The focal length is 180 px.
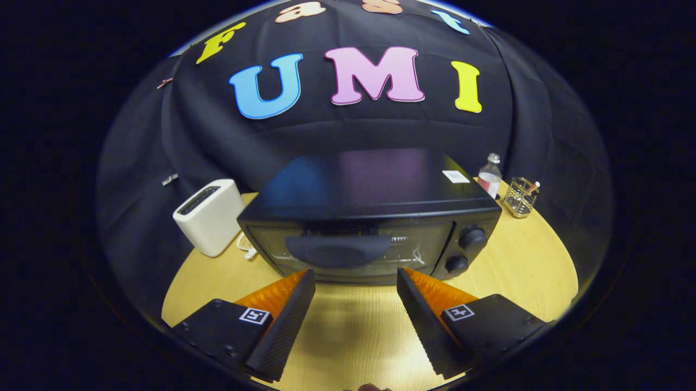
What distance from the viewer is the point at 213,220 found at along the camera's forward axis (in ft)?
1.150

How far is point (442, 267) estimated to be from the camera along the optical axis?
0.219 m

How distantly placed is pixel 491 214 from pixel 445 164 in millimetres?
132

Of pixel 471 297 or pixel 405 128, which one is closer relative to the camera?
pixel 471 297

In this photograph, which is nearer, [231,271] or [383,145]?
[231,271]

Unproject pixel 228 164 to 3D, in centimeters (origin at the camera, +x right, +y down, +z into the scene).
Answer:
(-58.7, -20.5, 67.5)

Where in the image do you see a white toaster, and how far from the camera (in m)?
[209,216], 0.338 m

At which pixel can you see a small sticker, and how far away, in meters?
[455, 176], 0.218 meters

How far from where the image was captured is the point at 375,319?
0.701ft

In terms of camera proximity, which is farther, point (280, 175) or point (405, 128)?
point (405, 128)

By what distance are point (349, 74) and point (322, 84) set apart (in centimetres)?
11.7

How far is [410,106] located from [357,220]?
0.669m

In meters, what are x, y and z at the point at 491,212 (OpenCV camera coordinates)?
(0.152, 0.013, 0.152)

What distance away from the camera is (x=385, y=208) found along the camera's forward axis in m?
0.173

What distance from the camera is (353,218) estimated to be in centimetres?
16.7

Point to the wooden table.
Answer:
[522,266]

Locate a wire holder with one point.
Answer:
(521, 196)

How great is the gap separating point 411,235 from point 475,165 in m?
0.859

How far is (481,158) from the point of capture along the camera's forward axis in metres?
0.728

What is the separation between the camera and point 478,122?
61.0 cm

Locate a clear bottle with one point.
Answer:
[490,176]

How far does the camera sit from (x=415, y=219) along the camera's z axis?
0.162m

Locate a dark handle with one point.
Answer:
(340, 249)
